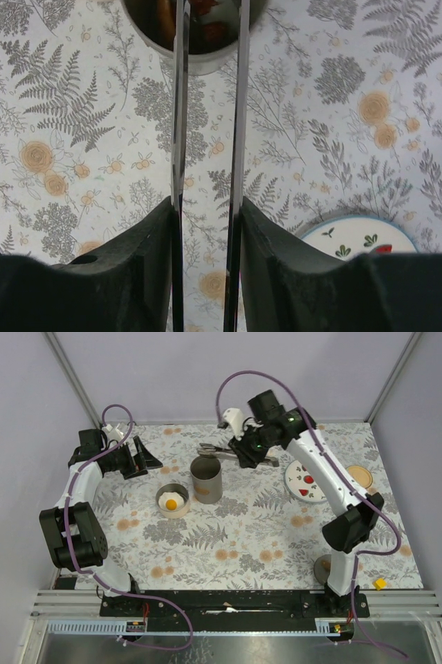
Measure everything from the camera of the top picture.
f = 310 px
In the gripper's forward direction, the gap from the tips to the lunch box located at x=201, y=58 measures 11.8 cm.
